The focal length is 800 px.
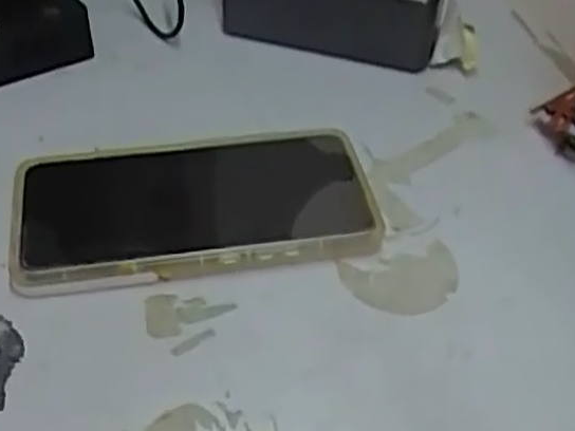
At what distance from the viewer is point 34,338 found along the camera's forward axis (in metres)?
0.34

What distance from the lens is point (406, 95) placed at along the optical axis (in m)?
0.48

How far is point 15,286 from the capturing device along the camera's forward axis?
13.51 inches

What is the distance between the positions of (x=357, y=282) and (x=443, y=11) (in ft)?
0.67

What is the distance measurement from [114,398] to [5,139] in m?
0.20

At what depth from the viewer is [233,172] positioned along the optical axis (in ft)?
1.32

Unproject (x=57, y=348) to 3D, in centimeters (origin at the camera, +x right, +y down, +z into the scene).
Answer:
(-9.5, 5.5, 33.0)

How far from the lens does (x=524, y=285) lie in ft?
1.20

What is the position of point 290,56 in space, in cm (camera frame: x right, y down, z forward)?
(0.2, -10.0, 49.9)

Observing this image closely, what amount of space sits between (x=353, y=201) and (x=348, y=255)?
3.9cm

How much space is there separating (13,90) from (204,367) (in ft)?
0.79

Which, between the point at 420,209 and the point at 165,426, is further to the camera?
the point at 420,209

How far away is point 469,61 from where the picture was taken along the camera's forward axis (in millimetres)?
484

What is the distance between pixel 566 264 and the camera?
14.57 inches

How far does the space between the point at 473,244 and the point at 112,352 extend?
173 mm

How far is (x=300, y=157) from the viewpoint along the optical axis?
0.41m

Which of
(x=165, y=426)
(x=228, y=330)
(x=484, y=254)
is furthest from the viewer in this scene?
(x=484, y=254)

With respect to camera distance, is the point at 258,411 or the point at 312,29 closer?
the point at 258,411

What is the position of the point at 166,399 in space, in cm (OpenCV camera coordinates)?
(-4.7, 7.2, 31.1)

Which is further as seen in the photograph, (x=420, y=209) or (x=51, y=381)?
(x=420, y=209)

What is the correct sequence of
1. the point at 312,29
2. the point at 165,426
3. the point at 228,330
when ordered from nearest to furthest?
the point at 165,426 < the point at 228,330 < the point at 312,29

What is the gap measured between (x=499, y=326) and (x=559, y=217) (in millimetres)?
75

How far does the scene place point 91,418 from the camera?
0.989ft
